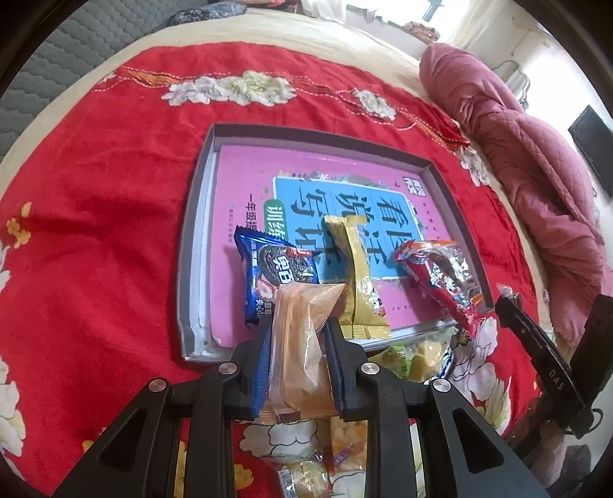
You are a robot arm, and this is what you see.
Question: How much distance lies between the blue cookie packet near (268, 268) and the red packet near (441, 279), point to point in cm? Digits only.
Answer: 15.4

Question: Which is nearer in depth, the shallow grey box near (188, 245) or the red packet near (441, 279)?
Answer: shallow grey box

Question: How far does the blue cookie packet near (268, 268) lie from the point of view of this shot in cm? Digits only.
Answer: 15.7

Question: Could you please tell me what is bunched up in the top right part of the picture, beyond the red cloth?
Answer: A pink quilt

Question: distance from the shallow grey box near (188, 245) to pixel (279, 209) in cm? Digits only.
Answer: 9.1

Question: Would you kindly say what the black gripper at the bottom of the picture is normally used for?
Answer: Grasping and moving objects

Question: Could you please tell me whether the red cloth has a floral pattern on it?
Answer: Yes, it does

